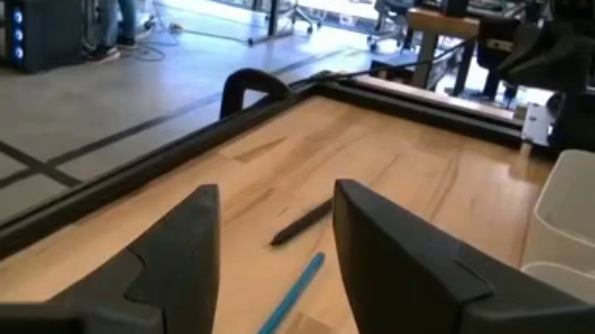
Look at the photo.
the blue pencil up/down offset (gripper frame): Down: 0.187 meters.
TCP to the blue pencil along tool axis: 0.172 meters.
